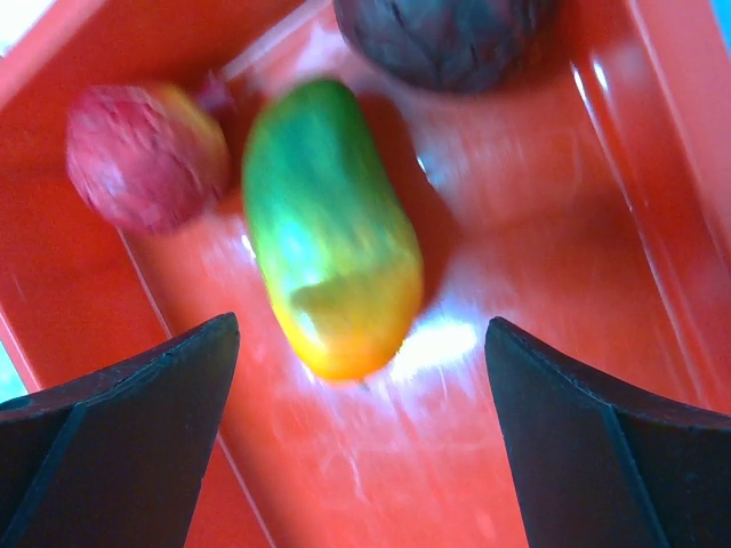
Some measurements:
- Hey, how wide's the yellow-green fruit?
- roughly 5.9 cm
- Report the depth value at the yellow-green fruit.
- roughly 15.8 cm
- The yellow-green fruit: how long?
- roughly 10.9 cm
